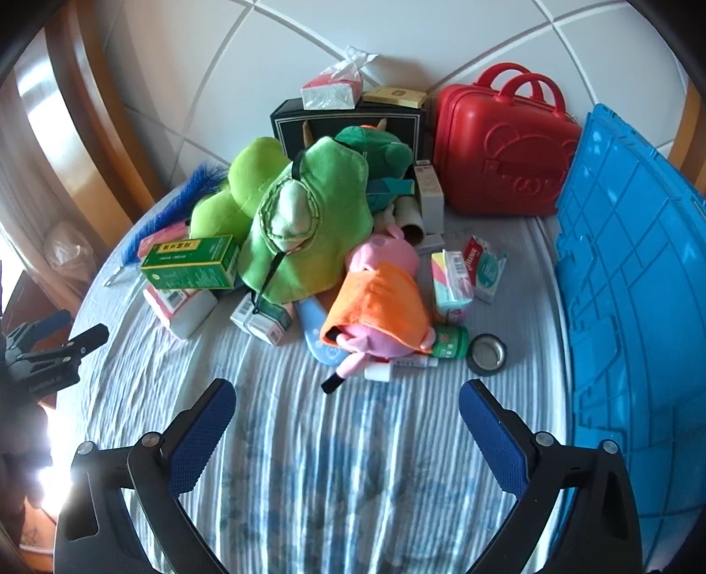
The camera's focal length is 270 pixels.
(1) I want to know how far the point at (339,492) is from the camera.
A. 0.481 m
B. 0.135 m
C. 0.255 m
Solution: C. 0.255 m
(2) Judging from the image, how far is the point at (291,408) from the point at (339,492)?
A. 0.120 m
B. 0.072 m
Solution: A. 0.120 m
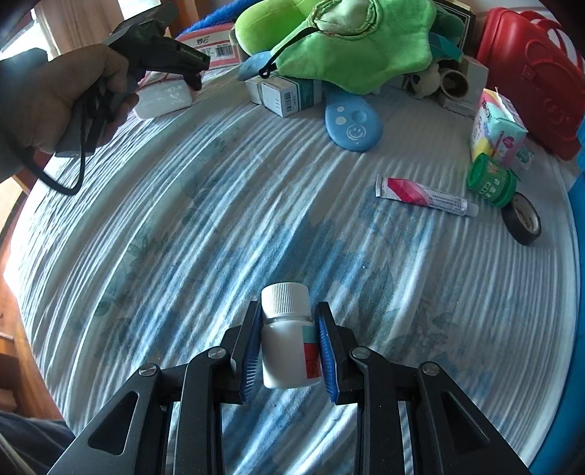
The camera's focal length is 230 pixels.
(3) I want to know how far the point at (427,208) is from the camera.
A. 0.169 m
B. 0.368 m
C. 0.802 m
D. 0.078 m
Solution: A. 0.169 m
(4) Judging from the image, how far is the point at (218,374) from the point at (427,208)?
A. 0.186 m
B. 0.092 m
C. 0.373 m
Solution: A. 0.186 m
